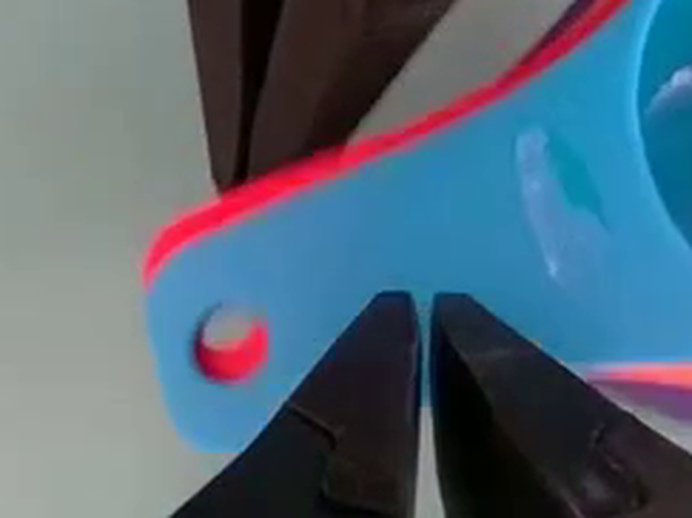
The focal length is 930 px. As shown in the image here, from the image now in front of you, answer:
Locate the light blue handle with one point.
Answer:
(360, 294)

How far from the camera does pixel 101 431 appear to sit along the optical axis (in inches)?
6.69

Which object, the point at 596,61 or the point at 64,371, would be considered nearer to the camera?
the point at 596,61

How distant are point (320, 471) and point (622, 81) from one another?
0.248 ft

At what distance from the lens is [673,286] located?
0.384ft

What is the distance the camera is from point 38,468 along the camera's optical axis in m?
0.168

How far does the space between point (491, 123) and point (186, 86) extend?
0.082 meters

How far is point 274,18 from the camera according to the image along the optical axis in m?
0.126

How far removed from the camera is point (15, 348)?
6.77 inches

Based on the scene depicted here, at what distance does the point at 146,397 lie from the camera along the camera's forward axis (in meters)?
0.172

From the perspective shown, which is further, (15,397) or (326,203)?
(15,397)

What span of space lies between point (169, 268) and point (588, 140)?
0.192 ft

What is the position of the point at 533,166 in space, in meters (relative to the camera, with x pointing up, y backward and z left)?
(0.012, -0.121, -0.025)

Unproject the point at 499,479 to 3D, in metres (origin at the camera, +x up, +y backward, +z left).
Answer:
(-0.017, -0.076, -0.012)

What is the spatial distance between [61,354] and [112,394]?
0.48 inches

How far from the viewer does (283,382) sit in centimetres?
12.3

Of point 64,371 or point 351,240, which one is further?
point 64,371

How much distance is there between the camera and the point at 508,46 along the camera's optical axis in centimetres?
19.2
